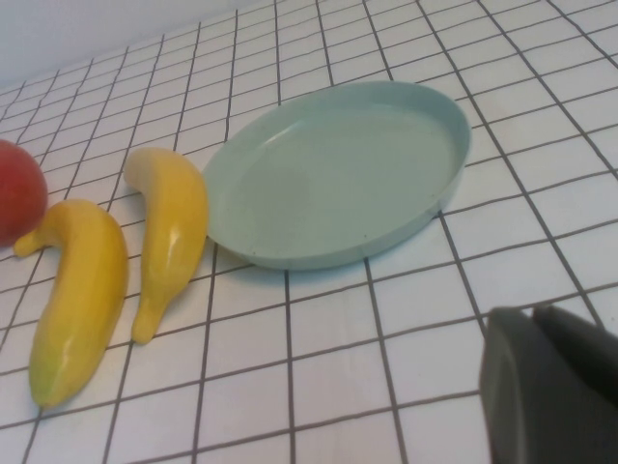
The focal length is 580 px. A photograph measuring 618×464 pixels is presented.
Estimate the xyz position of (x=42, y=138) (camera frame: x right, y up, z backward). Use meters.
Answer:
(-0.289, 0.116, -0.646)

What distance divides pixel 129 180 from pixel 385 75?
238mm

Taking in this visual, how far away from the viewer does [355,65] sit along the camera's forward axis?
1.817 ft

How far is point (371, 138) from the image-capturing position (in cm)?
44.4

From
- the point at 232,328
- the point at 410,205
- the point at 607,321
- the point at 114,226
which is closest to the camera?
the point at 607,321

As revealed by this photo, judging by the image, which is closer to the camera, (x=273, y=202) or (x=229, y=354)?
(x=229, y=354)

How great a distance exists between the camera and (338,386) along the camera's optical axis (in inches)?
11.40

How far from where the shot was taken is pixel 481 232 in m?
0.340

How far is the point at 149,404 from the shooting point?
12.50 inches

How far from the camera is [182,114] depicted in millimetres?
588

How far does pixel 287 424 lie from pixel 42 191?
32.3cm

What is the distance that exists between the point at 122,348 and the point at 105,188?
20.5 cm

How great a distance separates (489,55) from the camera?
19.35 inches

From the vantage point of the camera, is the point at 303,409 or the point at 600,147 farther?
the point at 600,147

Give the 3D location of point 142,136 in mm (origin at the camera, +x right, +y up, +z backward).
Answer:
(-161, 106, -575)

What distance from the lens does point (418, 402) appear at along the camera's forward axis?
270 millimetres

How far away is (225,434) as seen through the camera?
0.948ft

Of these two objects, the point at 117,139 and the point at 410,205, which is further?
the point at 117,139

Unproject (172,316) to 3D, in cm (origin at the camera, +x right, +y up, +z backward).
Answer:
(-8.4, -4.4, -36.4)

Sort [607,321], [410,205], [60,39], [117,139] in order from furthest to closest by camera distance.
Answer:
1. [60,39]
2. [117,139]
3. [410,205]
4. [607,321]

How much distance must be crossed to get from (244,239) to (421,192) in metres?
0.121

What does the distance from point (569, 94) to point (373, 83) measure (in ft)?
0.481

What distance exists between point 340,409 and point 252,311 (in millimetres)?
91
